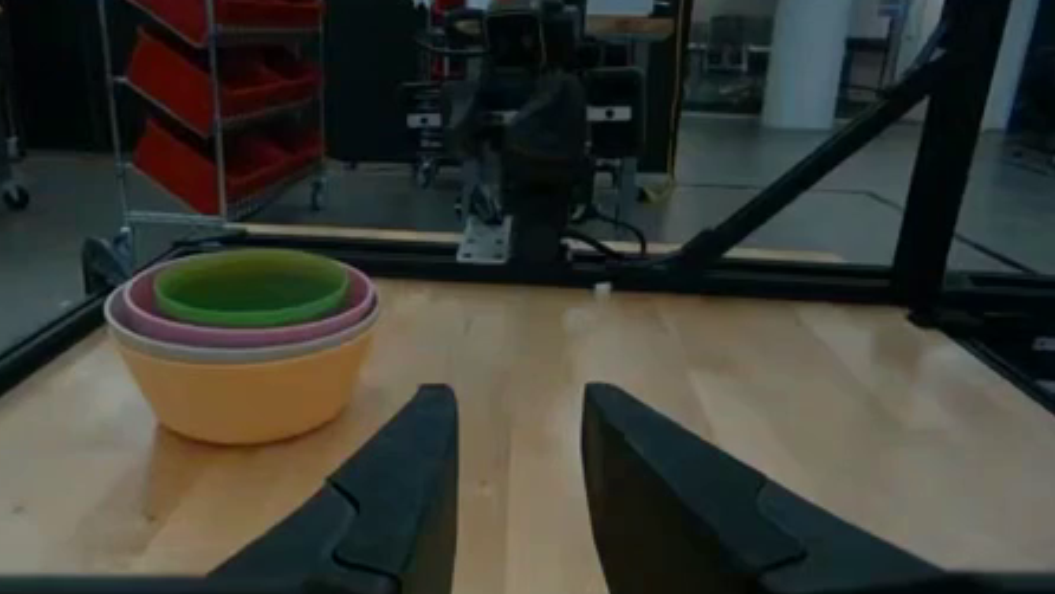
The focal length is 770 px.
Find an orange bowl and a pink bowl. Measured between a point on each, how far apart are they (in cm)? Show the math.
Orange bowl: at (256, 401), depth ≈ 45.0 cm
Pink bowl: at (157, 327), depth ≈ 43.7 cm
Gap across the image ≈ 6.9 cm
Depth gap = 45.0 - 43.7 = 1.3 cm
Straight-line distance = √(gap across the image² + depth gap²) = √(6.9² + 1.3²) = 7.0 cm
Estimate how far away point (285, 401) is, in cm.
45.3
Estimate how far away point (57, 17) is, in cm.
407.3
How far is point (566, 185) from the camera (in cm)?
73.0
